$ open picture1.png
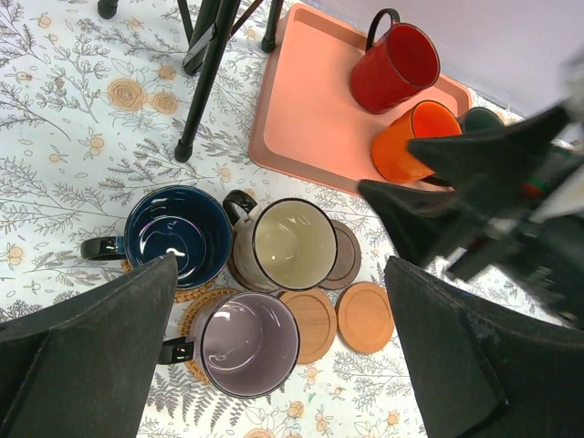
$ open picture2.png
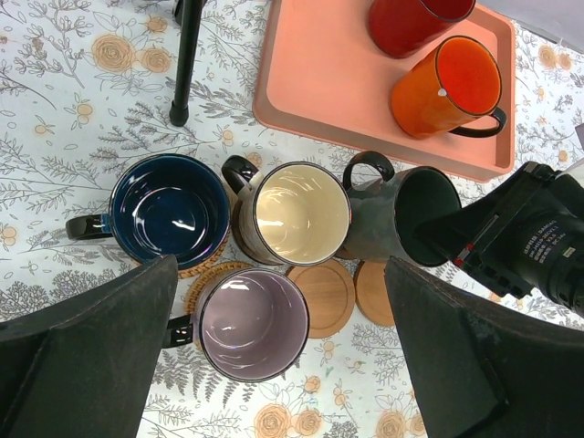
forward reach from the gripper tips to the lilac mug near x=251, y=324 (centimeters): 6.8
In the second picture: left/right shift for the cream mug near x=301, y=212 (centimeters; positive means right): 1.8
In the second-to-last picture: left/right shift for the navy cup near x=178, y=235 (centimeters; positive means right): -11.0
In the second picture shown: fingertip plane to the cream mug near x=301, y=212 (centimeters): 17.2
